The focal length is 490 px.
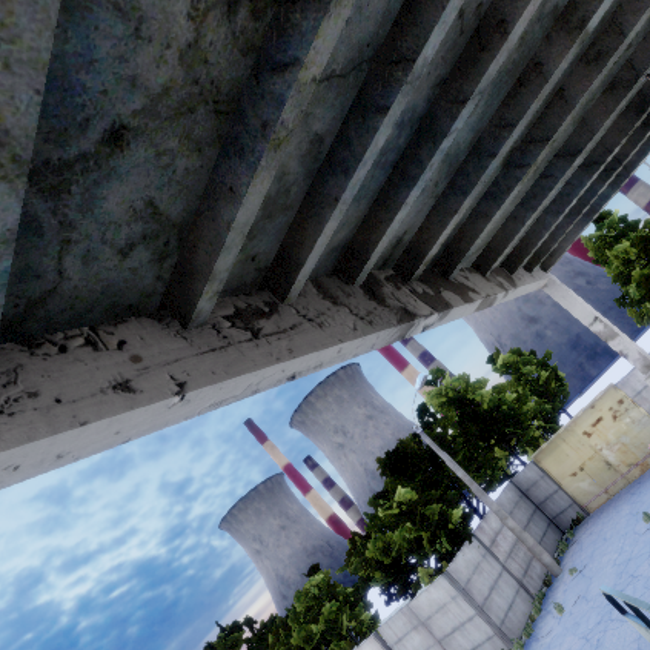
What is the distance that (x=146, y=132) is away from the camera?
2.50m

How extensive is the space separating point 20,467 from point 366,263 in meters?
3.32

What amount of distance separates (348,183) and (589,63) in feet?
12.1

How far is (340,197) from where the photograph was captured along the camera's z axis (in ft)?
11.9

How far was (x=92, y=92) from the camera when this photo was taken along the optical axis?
86.4 inches

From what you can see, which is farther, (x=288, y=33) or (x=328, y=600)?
(x=328, y=600)

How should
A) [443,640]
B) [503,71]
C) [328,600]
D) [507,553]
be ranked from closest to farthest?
[503,71] < [443,640] < [507,553] < [328,600]

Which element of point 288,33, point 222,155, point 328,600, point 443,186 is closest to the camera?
point 288,33

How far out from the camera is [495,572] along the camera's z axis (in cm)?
1944

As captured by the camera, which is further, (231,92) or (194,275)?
(194,275)

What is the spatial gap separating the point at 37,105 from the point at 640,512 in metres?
22.2

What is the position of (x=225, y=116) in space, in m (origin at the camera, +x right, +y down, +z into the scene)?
(-0.50, -1.09, 2.76)

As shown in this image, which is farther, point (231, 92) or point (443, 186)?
point (443, 186)

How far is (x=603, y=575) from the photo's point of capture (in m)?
15.9

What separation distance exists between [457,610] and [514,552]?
4417 mm

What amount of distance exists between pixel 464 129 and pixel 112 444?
417 cm

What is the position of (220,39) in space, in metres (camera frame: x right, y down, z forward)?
(-0.46, -1.31, 2.43)

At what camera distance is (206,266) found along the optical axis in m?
3.12

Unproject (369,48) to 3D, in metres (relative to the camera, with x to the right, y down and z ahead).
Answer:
(0.30, -1.74, 3.20)

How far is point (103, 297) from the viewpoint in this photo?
120 inches

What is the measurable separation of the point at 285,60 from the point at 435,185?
3.07m

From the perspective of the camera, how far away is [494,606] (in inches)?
710

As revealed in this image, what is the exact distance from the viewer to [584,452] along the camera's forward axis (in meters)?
22.3
